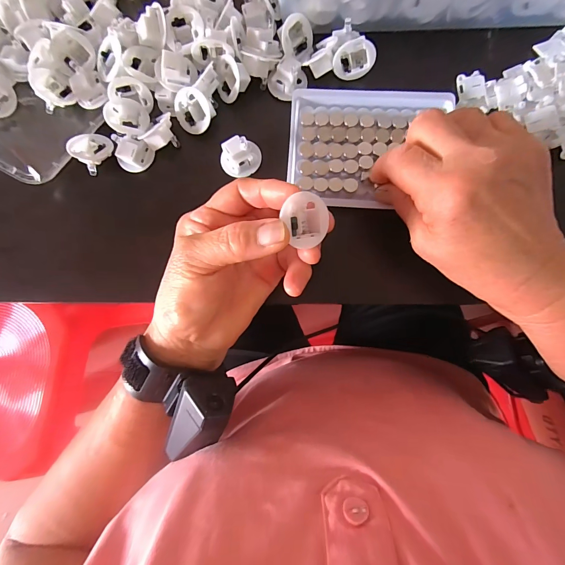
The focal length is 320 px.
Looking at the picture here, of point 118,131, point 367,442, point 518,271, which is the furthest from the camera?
point 118,131

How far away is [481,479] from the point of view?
0.17 metres

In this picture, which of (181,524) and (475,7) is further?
(475,7)

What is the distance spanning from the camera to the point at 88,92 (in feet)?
0.86

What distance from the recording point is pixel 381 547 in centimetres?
14.8

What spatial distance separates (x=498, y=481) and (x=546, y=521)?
0.071 feet

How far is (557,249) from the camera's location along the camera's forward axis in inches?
7.13

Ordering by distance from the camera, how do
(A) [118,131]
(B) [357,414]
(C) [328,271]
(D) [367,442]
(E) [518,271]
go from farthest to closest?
(C) [328,271] → (A) [118,131] → (B) [357,414] → (D) [367,442] → (E) [518,271]

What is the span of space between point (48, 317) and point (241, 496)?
54.3cm

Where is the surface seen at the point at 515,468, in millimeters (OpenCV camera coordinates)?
(126, 100, 174)

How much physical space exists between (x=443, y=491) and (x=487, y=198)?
153 millimetres

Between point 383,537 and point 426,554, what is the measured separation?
18 millimetres

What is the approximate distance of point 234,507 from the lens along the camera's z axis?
17.2 cm

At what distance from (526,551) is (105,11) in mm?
447

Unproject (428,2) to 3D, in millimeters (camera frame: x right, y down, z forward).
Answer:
(113, -216, 249)

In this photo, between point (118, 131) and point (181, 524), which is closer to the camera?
point (181, 524)

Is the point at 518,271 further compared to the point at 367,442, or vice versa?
the point at 367,442

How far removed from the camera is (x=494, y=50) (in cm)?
27.1

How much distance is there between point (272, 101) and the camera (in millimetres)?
275

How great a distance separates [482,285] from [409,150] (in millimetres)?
91

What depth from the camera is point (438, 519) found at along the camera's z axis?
155 millimetres

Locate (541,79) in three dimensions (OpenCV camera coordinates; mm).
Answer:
(203, -159, 253)

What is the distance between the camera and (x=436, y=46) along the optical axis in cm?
29.9
